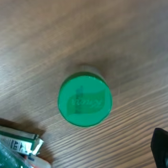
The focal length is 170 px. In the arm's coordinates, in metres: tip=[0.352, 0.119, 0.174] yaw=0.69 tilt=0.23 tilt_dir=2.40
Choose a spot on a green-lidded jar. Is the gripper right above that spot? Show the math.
Green-lidded jar: pixel (85, 99)
Where the gripper would land: (72, 85)
Gap right in the image ~ 0.014 m
Gap up in the image ~ -0.016 m
Image right, in the arm's axes = (cos(yaw), sin(yaw)) = (cos(0.69), sin(0.69)) = (0.771, 0.637)
Image up, in the arm's axes = (-sin(yaw), cos(yaw)) = (-0.637, 0.771)
Move = gap right * image right + gap up * image up = 0.014 * (0.771, 0.637) + (-0.016) * (-0.637, 0.771) = (0.021, -0.003) m
Target = tip + move = (0.352, 0.119) + (0.021, -0.003) = (0.373, 0.116) m
Length of the move = sqrt(0.021**2 + (-0.003)**2) = 0.021 m
Lined up (within 0.02 m)? 0.021 >= 0.02, so no
